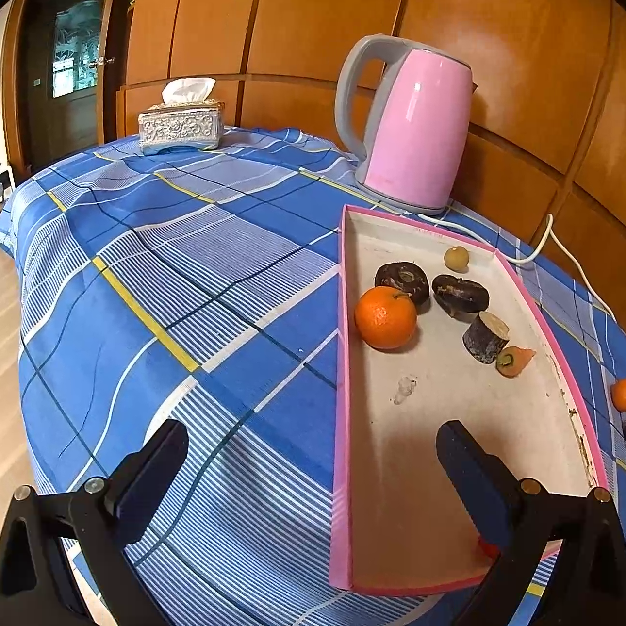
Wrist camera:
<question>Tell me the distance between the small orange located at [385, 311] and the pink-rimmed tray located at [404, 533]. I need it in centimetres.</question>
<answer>12.2 centimetres.</answer>
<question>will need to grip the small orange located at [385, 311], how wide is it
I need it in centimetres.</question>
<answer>3.8 centimetres.</answer>
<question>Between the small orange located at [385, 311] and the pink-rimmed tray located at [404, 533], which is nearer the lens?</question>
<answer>The pink-rimmed tray.</answer>
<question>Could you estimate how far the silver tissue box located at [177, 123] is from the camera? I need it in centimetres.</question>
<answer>42.7 centimetres.</answer>
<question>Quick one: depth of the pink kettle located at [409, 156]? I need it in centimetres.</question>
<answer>31.9 centimetres.</answer>
